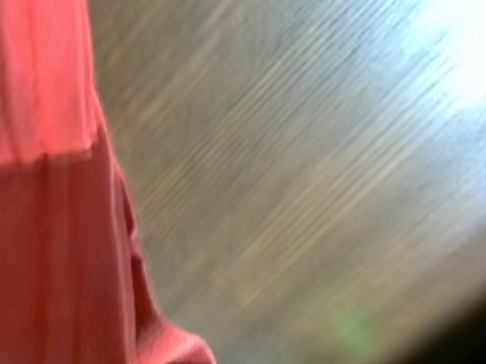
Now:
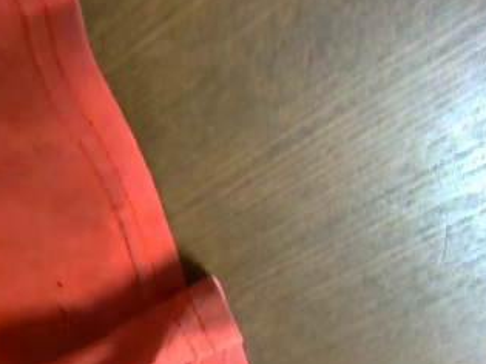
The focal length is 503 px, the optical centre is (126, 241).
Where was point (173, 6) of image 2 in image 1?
out of view
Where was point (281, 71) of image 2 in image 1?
out of view
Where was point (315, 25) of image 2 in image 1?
out of view
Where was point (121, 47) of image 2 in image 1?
out of view
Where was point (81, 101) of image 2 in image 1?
out of view
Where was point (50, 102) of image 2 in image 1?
out of view
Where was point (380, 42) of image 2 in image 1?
out of view
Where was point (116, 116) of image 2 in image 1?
out of view
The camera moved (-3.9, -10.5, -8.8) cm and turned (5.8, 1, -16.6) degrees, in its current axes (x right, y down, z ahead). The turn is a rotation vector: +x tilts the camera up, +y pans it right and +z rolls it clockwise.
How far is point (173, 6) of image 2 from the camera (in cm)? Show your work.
Same point in image 1: out of view, so can't triangulate
Depth ≈ 13.0 cm
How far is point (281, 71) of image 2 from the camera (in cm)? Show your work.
Same point in image 1: out of view, so can't triangulate
Depth ≈ 13.6 cm
